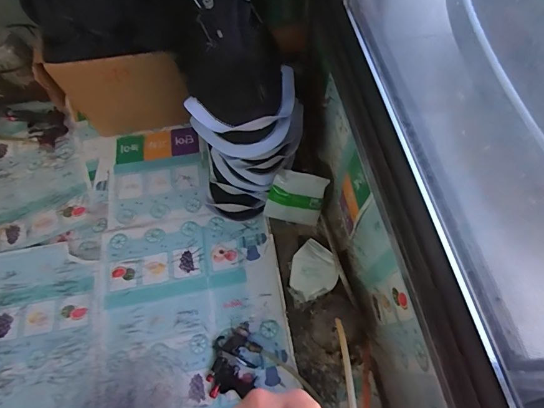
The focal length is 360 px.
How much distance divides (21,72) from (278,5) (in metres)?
0.769

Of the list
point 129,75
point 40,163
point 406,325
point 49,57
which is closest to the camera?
point 406,325

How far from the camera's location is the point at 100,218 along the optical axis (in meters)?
0.914

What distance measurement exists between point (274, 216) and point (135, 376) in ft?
1.462

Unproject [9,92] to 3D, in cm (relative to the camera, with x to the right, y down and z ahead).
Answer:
(-74.1, -31.9, 107.5)

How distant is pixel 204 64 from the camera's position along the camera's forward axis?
0.650m

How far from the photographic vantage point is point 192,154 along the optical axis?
0.981 metres

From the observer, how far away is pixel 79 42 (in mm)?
782

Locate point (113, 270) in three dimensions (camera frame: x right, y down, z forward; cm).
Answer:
(-36.0, 15.1, 85.5)

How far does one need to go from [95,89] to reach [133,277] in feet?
1.533

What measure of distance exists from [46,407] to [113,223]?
0.392 metres

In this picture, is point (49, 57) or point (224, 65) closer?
point (224, 65)

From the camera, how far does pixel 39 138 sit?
1.011 meters

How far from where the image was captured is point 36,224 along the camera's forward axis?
3.059ft

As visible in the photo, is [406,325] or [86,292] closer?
[406,325]

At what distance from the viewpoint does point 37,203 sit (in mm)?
956

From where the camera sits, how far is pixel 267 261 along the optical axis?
840mm

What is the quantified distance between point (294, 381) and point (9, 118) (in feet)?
3.394

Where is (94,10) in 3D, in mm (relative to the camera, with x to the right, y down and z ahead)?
(-359, -393, 755)

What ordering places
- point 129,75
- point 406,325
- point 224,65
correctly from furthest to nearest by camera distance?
point 129,75 → point 224,65 → point 406,325

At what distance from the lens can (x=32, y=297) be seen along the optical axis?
85.3 cm

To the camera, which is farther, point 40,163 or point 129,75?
point 40,163

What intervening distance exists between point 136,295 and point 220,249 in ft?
0.687
